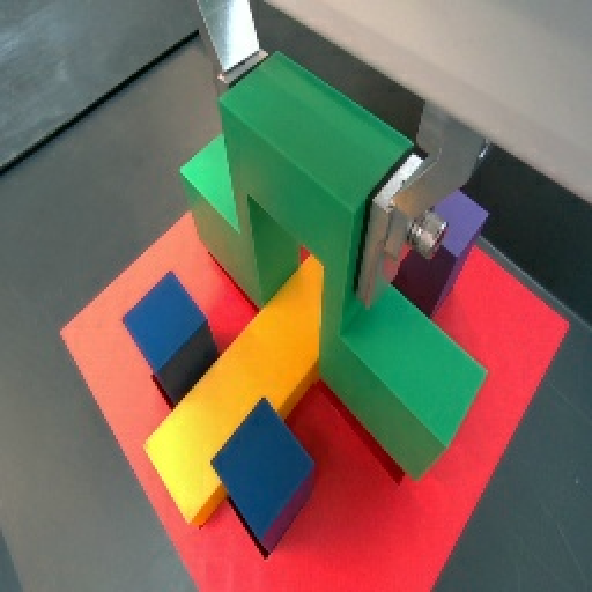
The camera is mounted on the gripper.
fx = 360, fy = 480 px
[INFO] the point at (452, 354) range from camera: 14.3 centimeters
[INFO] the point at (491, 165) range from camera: 28.3 centimeters
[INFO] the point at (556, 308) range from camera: 28.6 centimeters
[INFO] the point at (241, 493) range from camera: 13.7 centimeters
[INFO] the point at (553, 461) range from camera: 24.2 centimeters
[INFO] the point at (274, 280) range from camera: 19.6 centimeters
